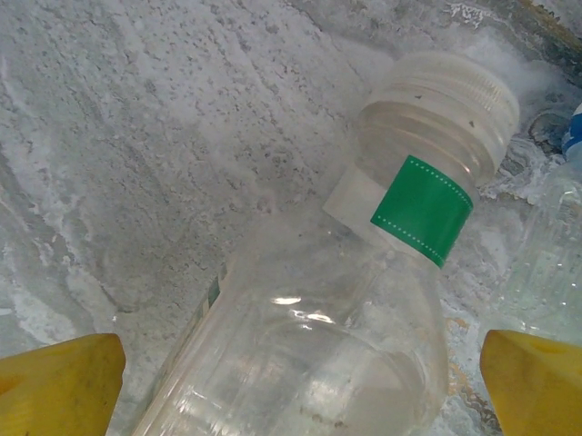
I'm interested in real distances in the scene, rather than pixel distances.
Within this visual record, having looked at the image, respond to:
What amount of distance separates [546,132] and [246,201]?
11.2cm

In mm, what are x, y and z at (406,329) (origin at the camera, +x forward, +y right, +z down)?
(125, 39, 39)

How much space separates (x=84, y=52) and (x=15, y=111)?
28mm

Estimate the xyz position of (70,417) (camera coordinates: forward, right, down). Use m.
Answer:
(0.074, -0.047, 0.042)

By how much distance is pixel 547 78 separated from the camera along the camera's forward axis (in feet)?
0.418

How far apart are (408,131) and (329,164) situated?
28mm

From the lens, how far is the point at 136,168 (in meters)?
0.114

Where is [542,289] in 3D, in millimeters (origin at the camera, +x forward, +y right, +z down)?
(137, 96, 28)

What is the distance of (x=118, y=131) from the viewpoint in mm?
112

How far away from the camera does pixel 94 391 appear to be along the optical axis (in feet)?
0.267

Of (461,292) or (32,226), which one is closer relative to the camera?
(32,226)

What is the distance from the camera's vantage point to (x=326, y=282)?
0.407 ft

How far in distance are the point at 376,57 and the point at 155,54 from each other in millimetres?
71

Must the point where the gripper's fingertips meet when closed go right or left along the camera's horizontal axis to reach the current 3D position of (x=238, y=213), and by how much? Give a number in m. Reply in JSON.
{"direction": "left", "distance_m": 0.020}

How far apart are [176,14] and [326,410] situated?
142mm

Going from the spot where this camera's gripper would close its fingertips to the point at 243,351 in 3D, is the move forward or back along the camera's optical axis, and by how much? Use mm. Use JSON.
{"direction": "forward", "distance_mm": 31}

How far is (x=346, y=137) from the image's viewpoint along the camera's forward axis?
12.1cm

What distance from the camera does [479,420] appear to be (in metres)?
0.140

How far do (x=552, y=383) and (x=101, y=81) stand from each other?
0.139 meters

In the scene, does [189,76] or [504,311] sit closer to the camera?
[189,76]

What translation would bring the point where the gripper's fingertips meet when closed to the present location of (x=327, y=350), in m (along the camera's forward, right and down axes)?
(0.032, 0.010, 0.011)

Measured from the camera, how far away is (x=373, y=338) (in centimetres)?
12.5

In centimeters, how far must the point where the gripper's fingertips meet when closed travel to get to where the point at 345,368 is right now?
4.1

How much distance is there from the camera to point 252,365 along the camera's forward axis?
125 mm
